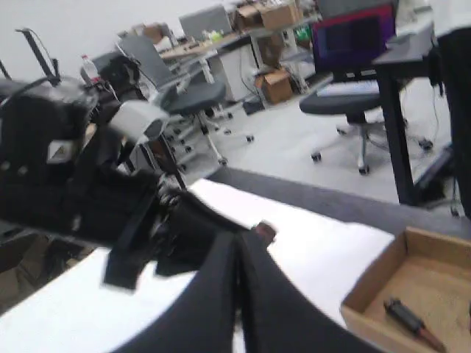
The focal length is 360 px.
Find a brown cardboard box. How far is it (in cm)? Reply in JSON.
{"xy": [280, 16], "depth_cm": 311.6}
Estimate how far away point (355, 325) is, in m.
0.386
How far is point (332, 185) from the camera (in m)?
1.898
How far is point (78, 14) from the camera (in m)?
3.919
